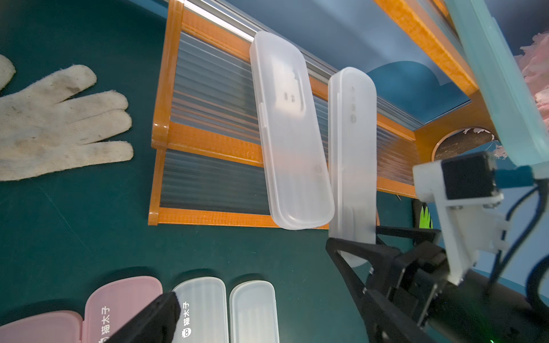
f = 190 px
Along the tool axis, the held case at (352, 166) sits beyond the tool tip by 14.7 centimetres.
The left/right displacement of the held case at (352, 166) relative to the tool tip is 9.5 centimetres to the right.
